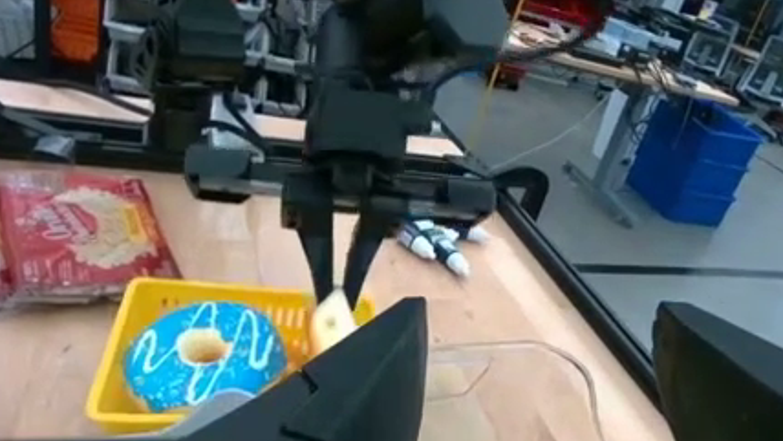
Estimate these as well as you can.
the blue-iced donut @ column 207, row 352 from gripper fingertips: 28.5cm.
